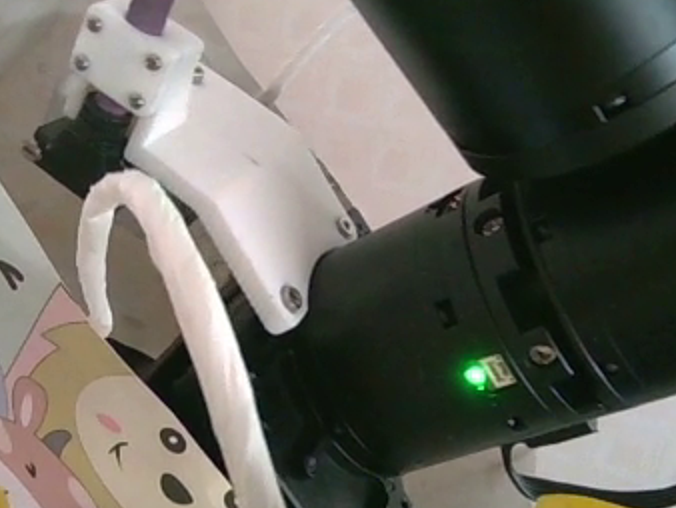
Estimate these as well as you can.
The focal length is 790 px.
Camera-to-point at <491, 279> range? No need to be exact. about 15 cm
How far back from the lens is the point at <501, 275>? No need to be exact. about 15 cm
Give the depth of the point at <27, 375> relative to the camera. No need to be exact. about 15 cm
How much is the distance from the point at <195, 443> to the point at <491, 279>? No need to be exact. about 6 cm
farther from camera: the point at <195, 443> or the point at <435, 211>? the point at <435, 211>
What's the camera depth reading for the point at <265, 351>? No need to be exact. about 17 cm
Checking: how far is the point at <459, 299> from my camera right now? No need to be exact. about 15 cm
